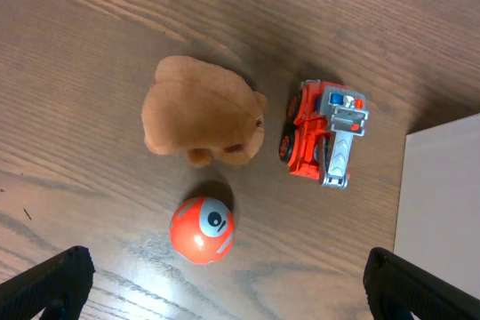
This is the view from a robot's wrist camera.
Q1. If pixels are streamed from the bottom row upward, does the brown plush toy arrive before the ball?
A1. No.

Q2. Scrolling through this picture from its upper end, which of the ball or the brown plush toy do you come across first?
A2. The brown plush toy.

